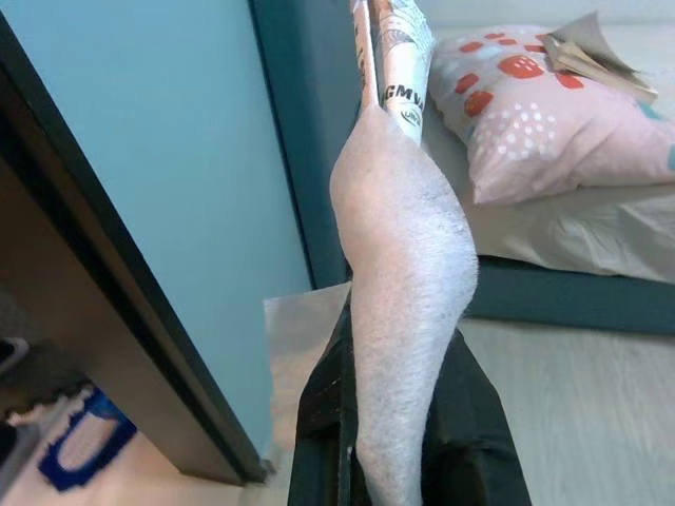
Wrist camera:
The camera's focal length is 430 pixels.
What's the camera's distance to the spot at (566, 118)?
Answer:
About 68.7 centimeters
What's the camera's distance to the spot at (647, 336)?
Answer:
About 102.2 centimeters
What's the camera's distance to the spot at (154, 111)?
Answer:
About 43.8 centimeters
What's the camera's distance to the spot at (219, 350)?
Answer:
About 61.7 centimeters
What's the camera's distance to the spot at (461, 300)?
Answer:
About 6.2 centimeters
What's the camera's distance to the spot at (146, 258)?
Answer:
About 44.7 centimeters
